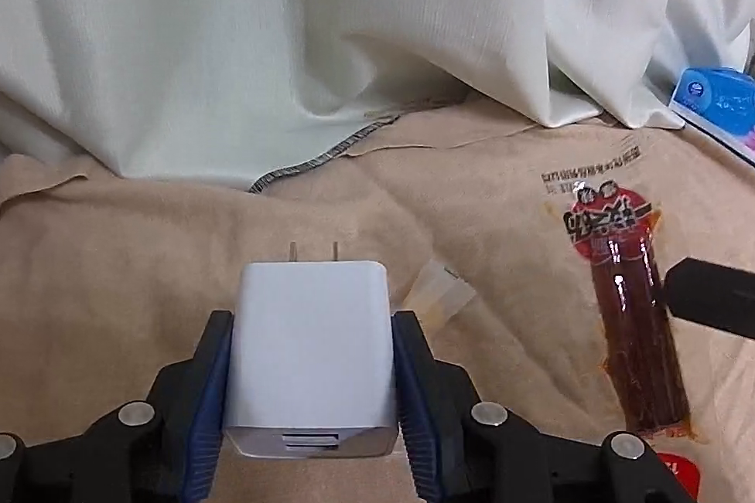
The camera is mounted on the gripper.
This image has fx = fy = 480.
<question>Which way, left or right, is the correct direction to pan the camera to centre the snack pack?</question>
<answer>right</answer>
<question>Mirror the photo across its vertical centre line. From the snack pack, which way is the charger now, right or left?</question>
<answer>right</answer>
